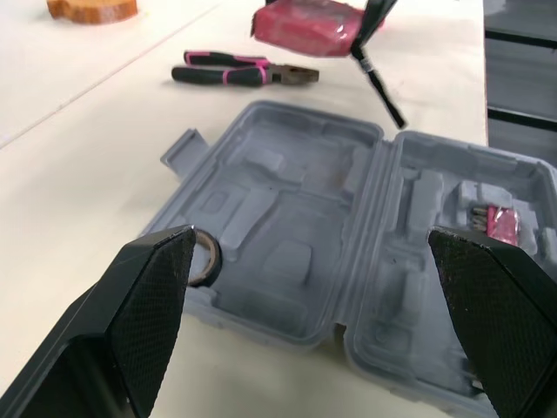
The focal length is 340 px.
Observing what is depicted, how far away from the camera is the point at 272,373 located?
166mm

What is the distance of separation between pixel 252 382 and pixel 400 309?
8.7cm

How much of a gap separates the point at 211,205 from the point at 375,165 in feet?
0.396

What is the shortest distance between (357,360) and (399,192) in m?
0.122

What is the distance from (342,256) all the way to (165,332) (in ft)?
0.457

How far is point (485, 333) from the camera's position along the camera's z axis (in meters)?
0.075

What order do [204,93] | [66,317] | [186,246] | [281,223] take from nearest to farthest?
[66,317], [186,246], [281,223], [204,93]

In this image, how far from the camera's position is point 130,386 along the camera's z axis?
0.203 ft

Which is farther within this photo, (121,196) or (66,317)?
(121,196)

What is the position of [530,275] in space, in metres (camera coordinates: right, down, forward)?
(0.050, 0.013, 0.067)

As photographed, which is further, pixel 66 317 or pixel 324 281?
pixel 324 281

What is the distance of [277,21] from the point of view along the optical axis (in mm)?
205

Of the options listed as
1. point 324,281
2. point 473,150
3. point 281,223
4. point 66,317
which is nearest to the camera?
point 66,317

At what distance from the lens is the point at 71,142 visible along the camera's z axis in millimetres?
295

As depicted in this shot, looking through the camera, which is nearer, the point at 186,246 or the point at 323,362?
the point at 186,246

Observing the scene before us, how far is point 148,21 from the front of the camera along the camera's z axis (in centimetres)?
49.3

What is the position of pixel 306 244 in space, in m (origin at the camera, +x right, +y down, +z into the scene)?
(0.018, 0.022, 0.214)

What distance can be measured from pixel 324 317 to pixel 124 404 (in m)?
0.126

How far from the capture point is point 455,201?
0.236 metres

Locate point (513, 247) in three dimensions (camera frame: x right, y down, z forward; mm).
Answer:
(53, 9, 76)

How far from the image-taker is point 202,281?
0.192 meters

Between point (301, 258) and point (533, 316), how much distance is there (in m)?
0.150

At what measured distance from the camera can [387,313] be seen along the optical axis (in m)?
0.182
